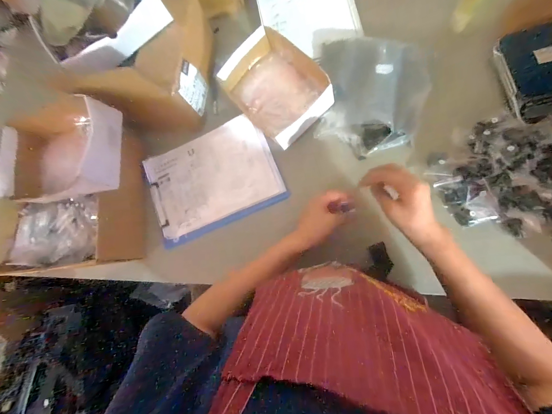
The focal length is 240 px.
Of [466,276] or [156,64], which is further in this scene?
[156,64]

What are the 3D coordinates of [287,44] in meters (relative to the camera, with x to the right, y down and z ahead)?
(0.025, -0.347, 0.509)

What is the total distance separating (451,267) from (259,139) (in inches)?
17.12

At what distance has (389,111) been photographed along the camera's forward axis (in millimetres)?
488

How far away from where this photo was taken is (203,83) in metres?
0.560

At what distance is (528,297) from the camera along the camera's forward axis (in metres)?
0.460

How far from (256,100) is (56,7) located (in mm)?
409

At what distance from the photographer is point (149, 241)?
58.8 cm

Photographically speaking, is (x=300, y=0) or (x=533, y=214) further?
(x=300, y=0)

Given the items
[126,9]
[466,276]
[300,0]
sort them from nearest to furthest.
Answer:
[466,276], [126,9], [300,0]

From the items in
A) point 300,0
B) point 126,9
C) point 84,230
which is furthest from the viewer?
point 300,0

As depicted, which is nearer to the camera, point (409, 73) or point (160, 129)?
point (409, 73)

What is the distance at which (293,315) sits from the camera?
0.255 meters

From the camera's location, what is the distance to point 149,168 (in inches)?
22.69

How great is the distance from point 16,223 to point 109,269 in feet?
0.665

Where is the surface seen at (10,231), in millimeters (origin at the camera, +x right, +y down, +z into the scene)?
(-576, 53, 516)

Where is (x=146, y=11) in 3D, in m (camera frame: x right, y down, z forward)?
(-0.250, -0.377, 0.459)

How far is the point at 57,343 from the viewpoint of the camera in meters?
0.497

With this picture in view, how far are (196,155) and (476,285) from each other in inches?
22.79

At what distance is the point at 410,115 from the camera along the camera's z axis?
48.3cm

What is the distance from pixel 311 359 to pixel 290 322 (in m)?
0.043

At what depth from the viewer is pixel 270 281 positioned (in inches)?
14.07

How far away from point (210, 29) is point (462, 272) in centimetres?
69.4
